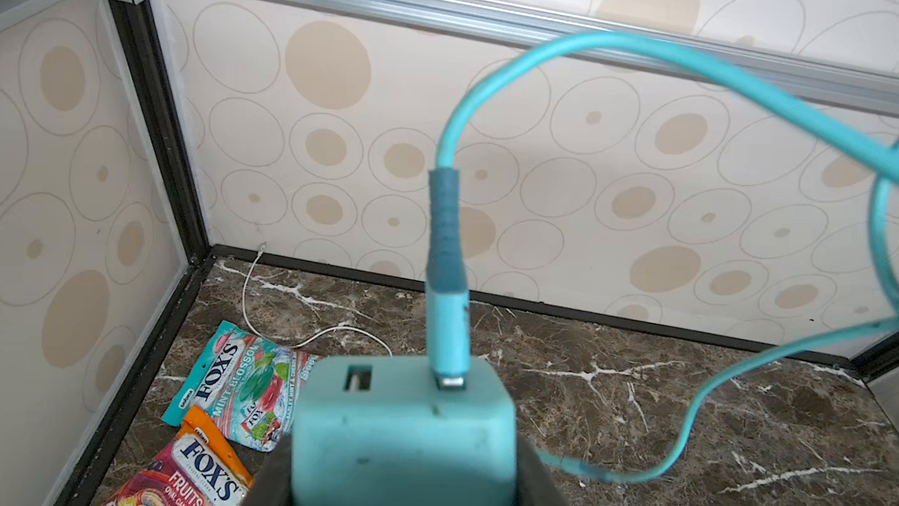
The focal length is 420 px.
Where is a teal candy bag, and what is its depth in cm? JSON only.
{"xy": [245, 381], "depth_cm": 53.8}
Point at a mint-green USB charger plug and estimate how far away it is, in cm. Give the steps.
Pixel: (404, 426)
Opposite edges: (307, 383), (501, 383)
Size in pixels = 501 - 307 = 194 px
Physical size: about 3.6 cm
Depth = focal length * physical size / size in pixels = 420 * 3.6 / 194 = 7.8 cm
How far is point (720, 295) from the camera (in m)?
0.712
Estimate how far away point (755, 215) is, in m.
0.600
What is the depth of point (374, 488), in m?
0.071
